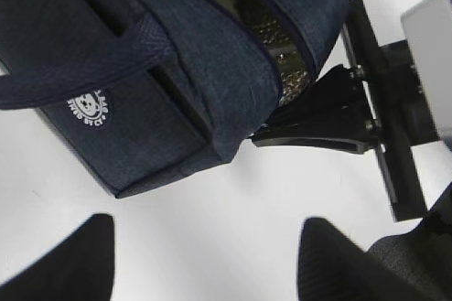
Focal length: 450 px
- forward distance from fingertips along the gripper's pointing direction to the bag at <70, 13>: 15 centimeters
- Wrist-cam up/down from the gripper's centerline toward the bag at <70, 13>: up
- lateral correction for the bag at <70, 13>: left
